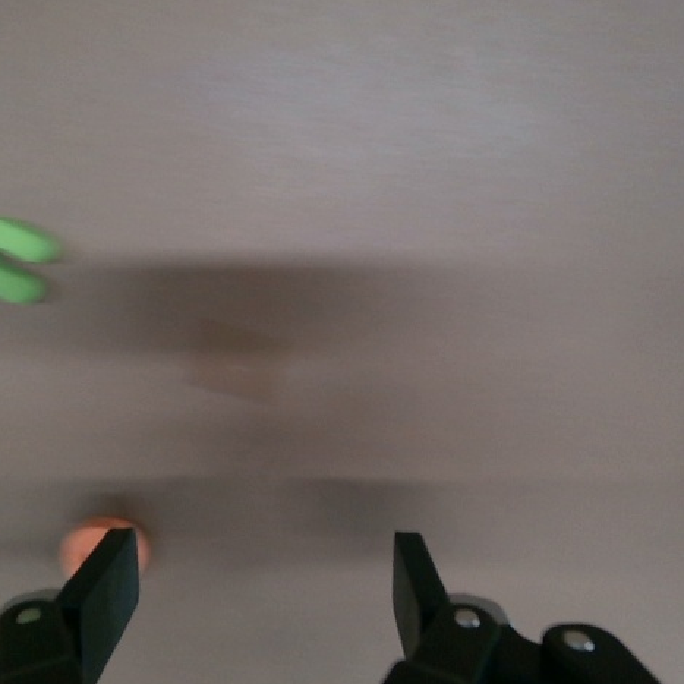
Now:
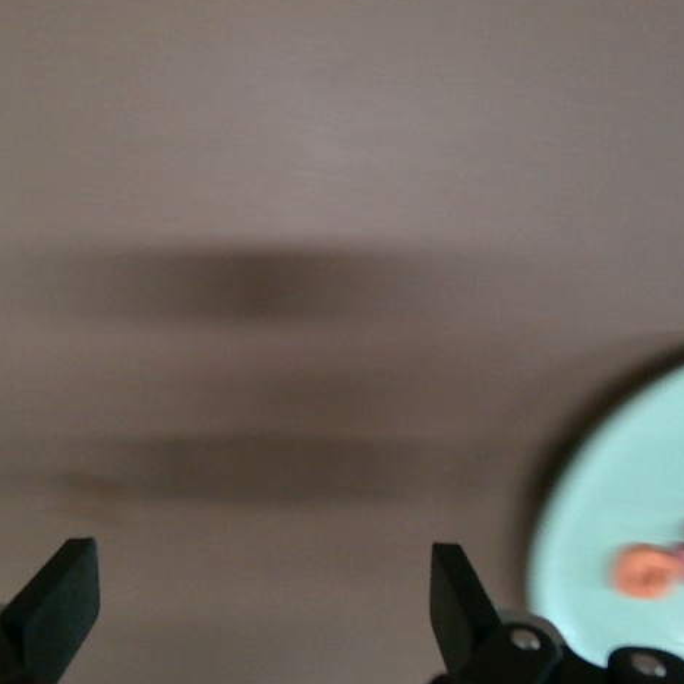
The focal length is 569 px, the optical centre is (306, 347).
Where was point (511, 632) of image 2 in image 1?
on the gripper
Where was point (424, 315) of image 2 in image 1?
out of view
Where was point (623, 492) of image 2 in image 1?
out of view
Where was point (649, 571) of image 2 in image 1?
out of view
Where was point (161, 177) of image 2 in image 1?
out of view
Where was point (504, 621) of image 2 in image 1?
on the gripper
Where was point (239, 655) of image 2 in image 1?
hidden
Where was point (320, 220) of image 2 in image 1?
out of view
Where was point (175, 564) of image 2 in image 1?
[349, 458]
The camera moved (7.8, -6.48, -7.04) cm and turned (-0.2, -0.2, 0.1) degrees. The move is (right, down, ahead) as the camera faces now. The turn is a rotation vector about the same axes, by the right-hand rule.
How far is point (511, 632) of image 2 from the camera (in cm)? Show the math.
Same point in image 1: it moves with the camera, so can't triangulate
Depth ≈ 10.6 cm
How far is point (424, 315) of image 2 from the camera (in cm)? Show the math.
Same point in image 1: out of view, so can't triangulate
Depth ≈ 23.8 cm
